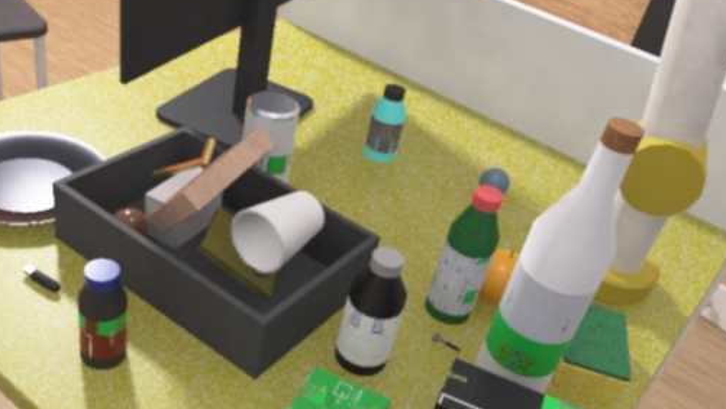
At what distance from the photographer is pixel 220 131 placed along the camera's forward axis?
107.6 centimetres

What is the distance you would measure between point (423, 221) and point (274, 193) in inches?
8.86

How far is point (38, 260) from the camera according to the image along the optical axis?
79.6 cm

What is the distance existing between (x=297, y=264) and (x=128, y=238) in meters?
0.208

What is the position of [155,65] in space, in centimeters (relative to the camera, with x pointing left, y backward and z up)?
(24.9, -89.9, 16.6)

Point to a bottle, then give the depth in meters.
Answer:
(560, 269), 0.673 meters

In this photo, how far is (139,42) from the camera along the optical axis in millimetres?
852

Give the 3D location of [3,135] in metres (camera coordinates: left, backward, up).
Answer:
(0.462, -0.946, 0.089)

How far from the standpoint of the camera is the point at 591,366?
776 mm

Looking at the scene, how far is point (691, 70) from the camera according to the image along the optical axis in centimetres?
80.1

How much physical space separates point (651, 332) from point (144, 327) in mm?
588

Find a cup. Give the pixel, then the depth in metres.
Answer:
(289, 222), 0.767 metres

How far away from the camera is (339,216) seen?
0.845 metres

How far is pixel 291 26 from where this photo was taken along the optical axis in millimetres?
1468

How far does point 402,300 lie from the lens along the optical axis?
714 mm
